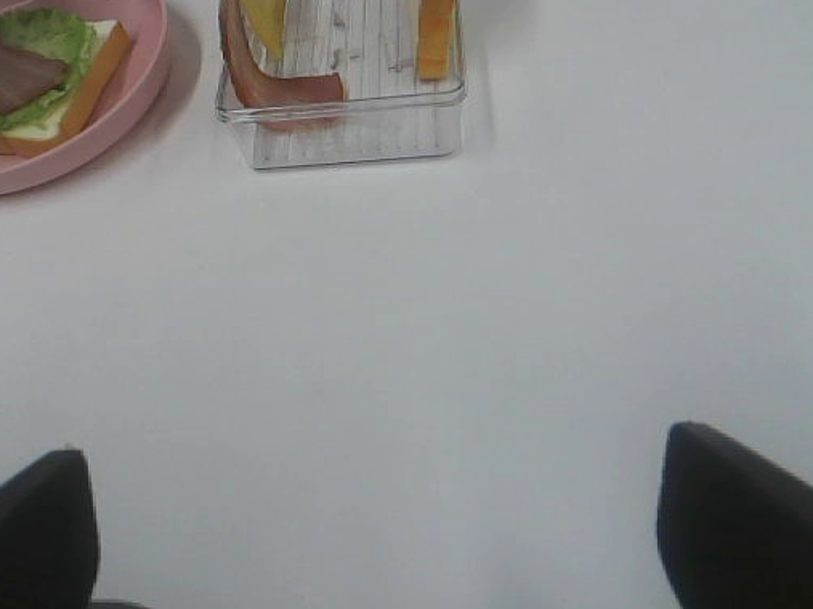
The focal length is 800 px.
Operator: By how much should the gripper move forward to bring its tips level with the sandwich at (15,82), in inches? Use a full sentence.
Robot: Depth-wise, along the approach, the sandwich at (15,82) lies in front of the fingers by 15.6 in.
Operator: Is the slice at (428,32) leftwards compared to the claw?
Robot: no
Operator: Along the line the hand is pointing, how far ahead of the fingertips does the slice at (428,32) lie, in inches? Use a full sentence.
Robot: To be level with the slice at (428,32), the gripper must still advance 14.7 in.
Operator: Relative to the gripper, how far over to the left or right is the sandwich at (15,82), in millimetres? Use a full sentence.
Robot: The sideways correction needed to align the end effector with the sandwich at (15,82) is 199 mm to the left.
